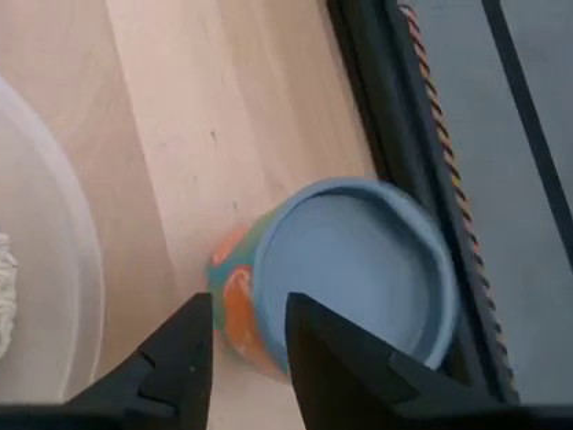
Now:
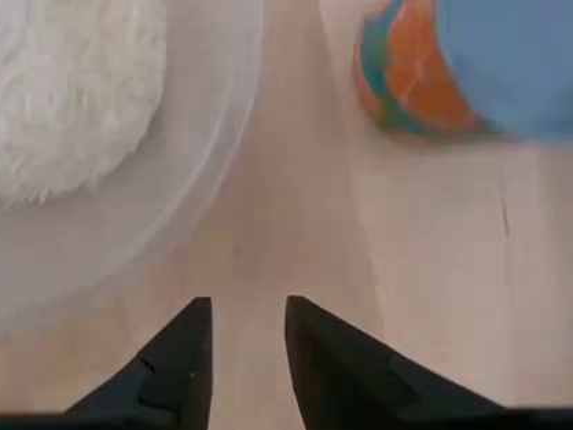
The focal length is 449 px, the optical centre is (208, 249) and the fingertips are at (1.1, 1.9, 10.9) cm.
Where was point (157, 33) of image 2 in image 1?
[7, 281]
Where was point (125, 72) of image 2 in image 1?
out of view
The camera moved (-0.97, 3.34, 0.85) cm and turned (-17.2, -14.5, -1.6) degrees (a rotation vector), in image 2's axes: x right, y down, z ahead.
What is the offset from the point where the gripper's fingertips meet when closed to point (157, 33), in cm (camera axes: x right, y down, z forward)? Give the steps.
Match in image 1: (7, 281)
Lens distortion: small
Without the rotation = (7, 281) rotated by (17.2, 14.5, 1.6) degrees = (130, 142)
Parallax in y = 142 − 33 = 109 px
Pixels from centre = 142 − 249 = -107 px
Depth = (focal length × move down − pixels from centre × move ahead) ÷ parallax = (449 × 3.34 − (-107) × 0.85) ÷ 109 = (1499.66 − (-90.95)) ÷ 109 = 1590.61 ÷ 109 = 14.6 cm
Right of the camera = (x − centre x) × depth ÷ focal length = (157 − 208) × 14.6 ÷ 449 = -1.7 cm
Down from the camera = (y − centre y) × depth ÷ focal length = (33 − 249) × 14.6 ÷ 449 = -7.0 cm
From the fingertips = (right, down, depth) − fingertips = (-1.7, -7.0, 14.6) − (1.1, 1.9, 10.9) = (-2.8, -8.9, 3.7) cm
Between the fingers? no
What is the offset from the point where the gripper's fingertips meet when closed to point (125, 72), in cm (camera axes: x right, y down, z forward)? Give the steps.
Match in image 1: out of view, so can't triangulate
Depth ≈ 14.3 cm
Right of the camera = (x − centre x) × depth ÷ focal length = (125 − 208) × 14.3 ÷ 449 = -2.6 cm
Down from the camera = (y − centre y) × depth ÷ focal length = (72 − 249) × 14.3 ÷ 449 = -5.6 cm
From the fingertips = (right, down, depth) − fingertips = (-2.6, -5.6, 14.3) − (1.1, 1.9, 10.9) = (-3.7, -7.5, 3.4) cm
Between the fingers? no
